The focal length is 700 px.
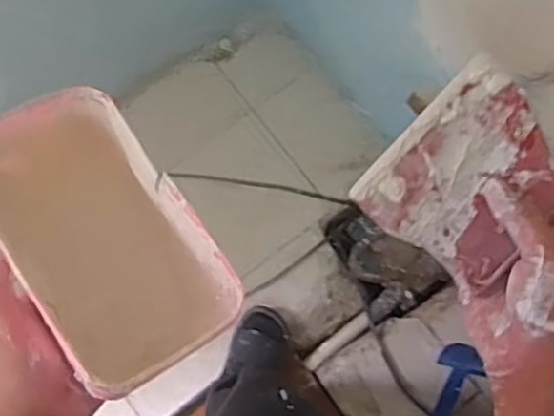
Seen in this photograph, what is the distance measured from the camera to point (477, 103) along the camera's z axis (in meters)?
0.444

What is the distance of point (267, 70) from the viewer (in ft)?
5.446

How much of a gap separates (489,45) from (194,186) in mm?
716

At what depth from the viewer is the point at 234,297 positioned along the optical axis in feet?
1.412

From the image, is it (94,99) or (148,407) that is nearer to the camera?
(94,99)

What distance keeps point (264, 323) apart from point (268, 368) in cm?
9.2

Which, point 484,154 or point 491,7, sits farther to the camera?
point 491,7

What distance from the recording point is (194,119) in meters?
1.572

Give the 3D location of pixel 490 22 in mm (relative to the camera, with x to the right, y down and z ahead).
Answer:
(316, -275, 1047)

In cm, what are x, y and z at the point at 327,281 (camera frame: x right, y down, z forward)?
(11.0, 16.1, 152.8)

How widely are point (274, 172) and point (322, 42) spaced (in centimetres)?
29.9

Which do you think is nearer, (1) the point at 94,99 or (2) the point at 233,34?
(1) the point at 94,99

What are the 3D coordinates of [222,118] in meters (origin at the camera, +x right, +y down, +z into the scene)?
(-0.124, -0.202, 1.587)

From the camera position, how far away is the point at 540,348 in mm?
405

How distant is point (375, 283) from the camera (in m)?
1.486

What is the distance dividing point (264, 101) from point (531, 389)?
1282 mm

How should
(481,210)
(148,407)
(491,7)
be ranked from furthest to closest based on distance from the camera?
(148,407) > (491,7) > (481,210)

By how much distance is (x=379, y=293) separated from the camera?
4.978 ft

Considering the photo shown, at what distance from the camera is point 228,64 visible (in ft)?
5.468

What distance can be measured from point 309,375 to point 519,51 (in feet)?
2.628

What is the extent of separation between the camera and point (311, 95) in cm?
164.0

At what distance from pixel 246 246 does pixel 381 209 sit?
3.636 ft

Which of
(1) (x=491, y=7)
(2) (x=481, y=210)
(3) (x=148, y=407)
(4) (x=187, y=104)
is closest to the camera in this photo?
(2) (x=481, y=210)
